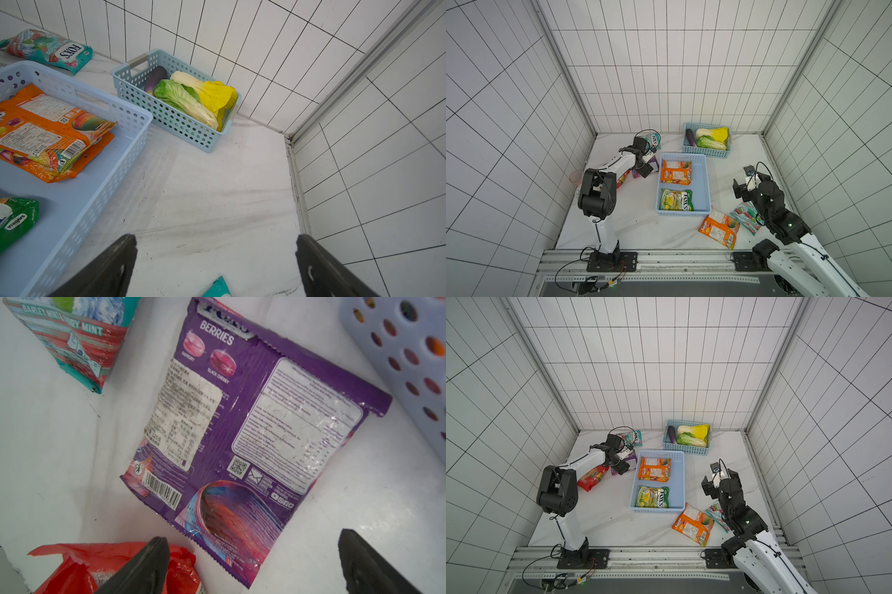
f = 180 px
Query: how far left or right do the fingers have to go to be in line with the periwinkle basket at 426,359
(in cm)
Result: Right by 7.4 cm
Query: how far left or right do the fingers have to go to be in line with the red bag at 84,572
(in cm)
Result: Left by 12.1 cm
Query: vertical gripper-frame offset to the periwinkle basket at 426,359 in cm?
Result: Up by 8.1 cm
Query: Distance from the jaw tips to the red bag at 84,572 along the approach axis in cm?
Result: Roughly 2.0 cm
